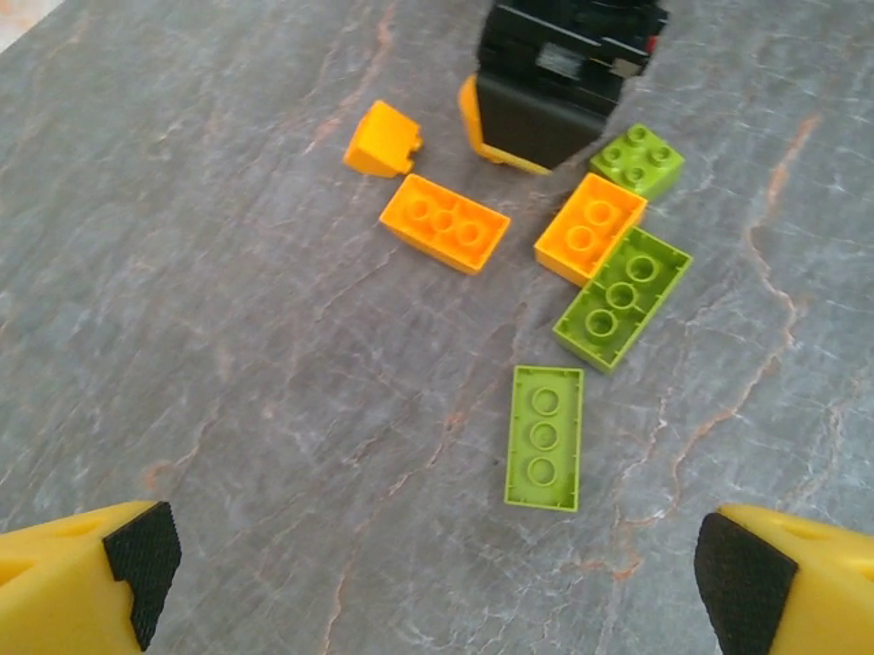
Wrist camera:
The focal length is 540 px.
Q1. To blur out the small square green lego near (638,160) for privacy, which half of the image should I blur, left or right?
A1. Right.

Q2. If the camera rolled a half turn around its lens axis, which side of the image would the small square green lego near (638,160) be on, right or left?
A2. Left.

